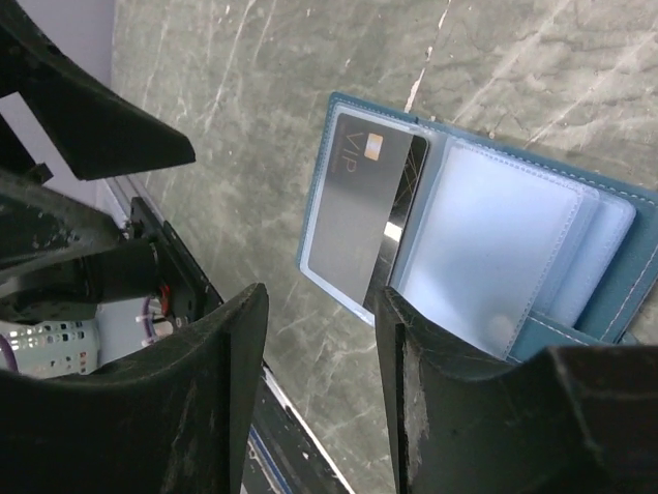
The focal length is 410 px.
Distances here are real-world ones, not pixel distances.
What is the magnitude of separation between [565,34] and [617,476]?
14.4 centimetres

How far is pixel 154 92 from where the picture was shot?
0.426 meters

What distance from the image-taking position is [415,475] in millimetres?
84

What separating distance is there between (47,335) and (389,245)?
73.8 cm

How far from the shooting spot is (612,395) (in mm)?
31

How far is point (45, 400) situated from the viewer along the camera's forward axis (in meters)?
0.042

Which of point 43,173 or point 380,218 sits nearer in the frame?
point 380,218

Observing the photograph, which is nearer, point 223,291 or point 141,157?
point 141,157

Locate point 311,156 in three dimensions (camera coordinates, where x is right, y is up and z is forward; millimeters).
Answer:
(-10, 52, 236)

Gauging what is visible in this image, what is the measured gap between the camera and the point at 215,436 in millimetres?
89

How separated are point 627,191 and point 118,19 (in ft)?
1.898

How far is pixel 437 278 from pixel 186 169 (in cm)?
29.0

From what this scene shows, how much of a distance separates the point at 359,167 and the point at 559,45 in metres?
0.092

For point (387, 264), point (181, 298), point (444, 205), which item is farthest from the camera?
point (181, 298)

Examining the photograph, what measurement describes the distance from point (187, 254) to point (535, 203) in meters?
0.332

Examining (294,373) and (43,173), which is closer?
(43,173)

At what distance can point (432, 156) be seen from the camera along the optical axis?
16.3 cm

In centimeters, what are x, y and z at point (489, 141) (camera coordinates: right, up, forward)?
(6.2, 4.0, 15.3)

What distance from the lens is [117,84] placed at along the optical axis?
0.528 meters

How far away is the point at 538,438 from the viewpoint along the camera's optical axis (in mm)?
39

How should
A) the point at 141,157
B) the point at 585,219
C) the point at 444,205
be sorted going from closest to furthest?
1. the point at 585,219
2. the point at 444,205
3. the point at 141,157

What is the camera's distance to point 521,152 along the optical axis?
0.468 feet

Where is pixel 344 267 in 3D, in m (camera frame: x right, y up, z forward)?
(0.008, -0.011, 0.209)
